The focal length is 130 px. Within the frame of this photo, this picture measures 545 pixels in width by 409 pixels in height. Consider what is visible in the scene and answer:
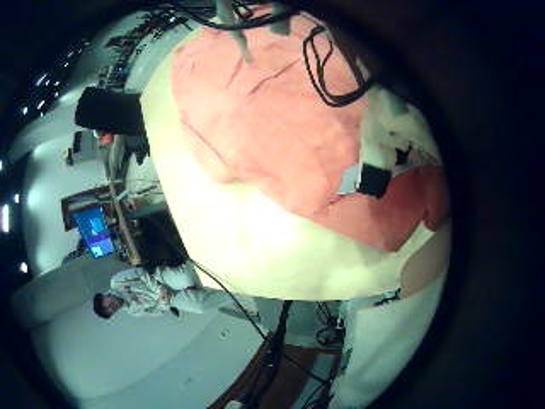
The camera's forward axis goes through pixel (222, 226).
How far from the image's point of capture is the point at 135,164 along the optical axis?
2388mm

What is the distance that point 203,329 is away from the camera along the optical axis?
4.817 ft

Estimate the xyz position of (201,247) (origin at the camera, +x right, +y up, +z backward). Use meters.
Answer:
(-0.054, -0.055, -0.323)

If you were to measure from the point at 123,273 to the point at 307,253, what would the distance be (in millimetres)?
1387

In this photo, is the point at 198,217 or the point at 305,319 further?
the point at 305,319

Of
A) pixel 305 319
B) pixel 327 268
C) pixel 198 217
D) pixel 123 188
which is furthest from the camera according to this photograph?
pixel 123 188

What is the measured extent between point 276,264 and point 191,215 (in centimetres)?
21.7

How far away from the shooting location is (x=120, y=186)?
3.15 meters

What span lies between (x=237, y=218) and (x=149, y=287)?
119.1cm

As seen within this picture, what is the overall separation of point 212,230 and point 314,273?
0.21m

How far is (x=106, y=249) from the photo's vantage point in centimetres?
140.0

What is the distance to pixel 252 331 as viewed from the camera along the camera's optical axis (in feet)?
4.14

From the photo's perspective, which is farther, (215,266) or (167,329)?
(167,329)

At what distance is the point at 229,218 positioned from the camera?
0.23 metres

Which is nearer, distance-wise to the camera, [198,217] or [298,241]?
[298,241]

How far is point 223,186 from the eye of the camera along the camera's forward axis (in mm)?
217

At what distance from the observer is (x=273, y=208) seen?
0.18m

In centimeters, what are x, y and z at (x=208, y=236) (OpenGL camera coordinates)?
(-3.2, -2.1, -28.9)

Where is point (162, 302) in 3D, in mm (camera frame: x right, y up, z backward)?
(-538, -679, -970)

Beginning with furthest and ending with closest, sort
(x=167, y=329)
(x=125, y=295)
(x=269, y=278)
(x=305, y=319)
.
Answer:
(x=167, y=329), (x=125, y=295), (x=305, y=319), (x=269, y=278)

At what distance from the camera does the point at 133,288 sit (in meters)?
0.96

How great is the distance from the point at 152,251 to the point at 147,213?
1034 mm

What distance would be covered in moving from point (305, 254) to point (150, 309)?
55.32 inches
